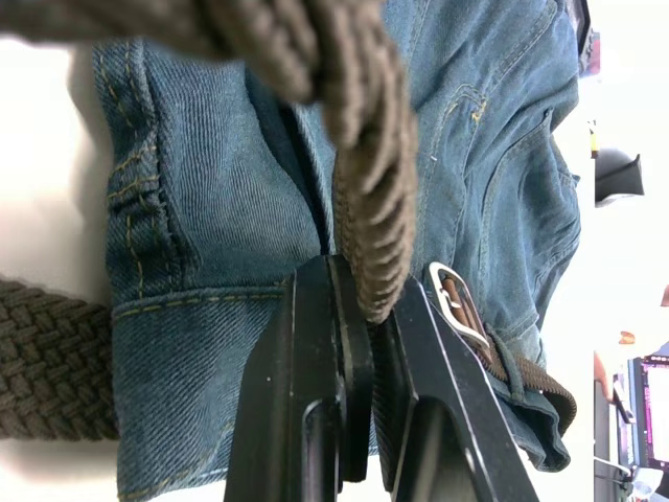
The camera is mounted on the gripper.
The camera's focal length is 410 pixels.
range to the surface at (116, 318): 9.6 centimetres
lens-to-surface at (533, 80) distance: 28.0 centimetres
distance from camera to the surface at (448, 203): 22.8 centimetres
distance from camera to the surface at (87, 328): 9.8 centimetres
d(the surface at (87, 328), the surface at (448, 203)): 18.5 centimetres
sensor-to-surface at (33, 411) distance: 8.9 centimetres
